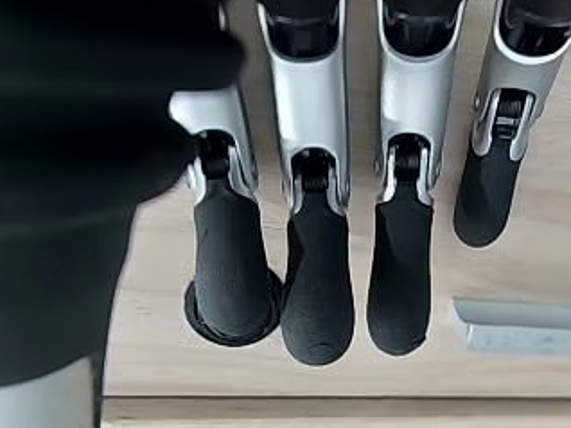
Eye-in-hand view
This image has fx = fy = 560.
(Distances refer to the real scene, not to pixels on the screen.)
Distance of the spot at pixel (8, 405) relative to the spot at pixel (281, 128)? Just about 96 millimeters.
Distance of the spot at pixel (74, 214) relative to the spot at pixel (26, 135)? Just about 9 millimeters.
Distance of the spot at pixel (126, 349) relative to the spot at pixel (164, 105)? Just about 112 millimeters.
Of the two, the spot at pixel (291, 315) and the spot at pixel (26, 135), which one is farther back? The spot at pixel (291, 315), it's more distant.
